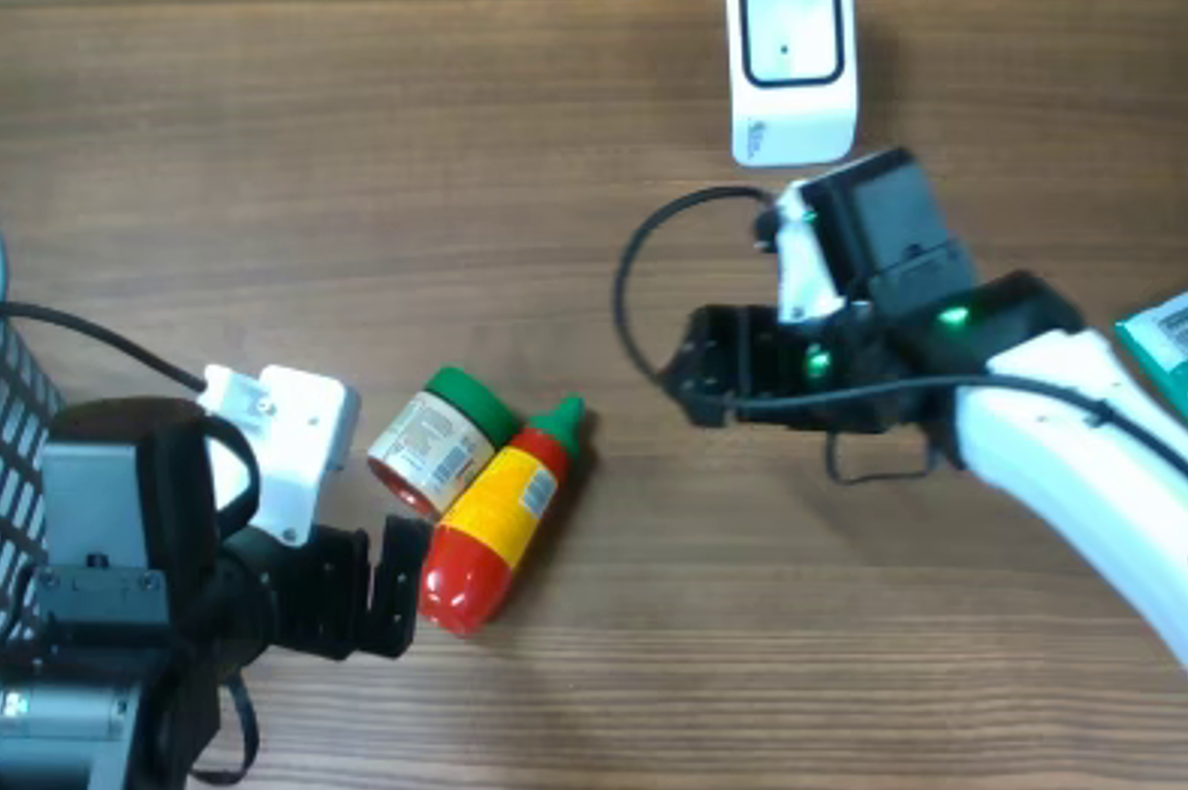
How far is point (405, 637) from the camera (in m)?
0.662
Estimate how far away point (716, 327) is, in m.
0.758
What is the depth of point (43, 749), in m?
0.468
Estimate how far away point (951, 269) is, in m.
0.651
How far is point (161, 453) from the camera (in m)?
0.523
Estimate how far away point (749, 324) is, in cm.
74.4
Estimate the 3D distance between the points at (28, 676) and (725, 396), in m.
0.405
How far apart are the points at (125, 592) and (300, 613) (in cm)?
12.9
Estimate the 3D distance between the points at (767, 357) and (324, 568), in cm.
26.7
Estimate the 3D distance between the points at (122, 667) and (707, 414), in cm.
36.9
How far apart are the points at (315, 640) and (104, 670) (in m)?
0.170
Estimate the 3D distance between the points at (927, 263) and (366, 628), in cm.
31.9
